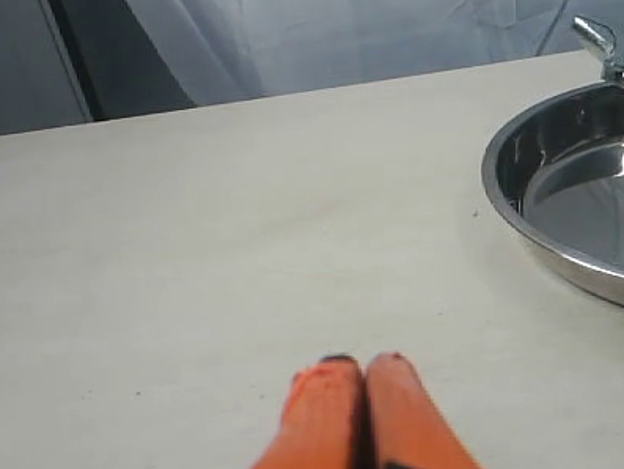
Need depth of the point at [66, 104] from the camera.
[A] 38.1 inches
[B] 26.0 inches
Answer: A
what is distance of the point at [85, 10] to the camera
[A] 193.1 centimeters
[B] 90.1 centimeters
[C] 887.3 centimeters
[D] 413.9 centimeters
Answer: B
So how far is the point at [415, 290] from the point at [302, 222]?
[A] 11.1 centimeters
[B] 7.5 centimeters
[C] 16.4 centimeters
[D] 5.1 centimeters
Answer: A
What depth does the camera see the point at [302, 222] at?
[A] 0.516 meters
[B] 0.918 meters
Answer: A
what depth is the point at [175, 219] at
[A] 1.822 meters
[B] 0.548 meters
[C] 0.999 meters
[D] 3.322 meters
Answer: B
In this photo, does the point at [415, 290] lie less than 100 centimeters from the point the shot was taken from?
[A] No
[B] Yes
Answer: B
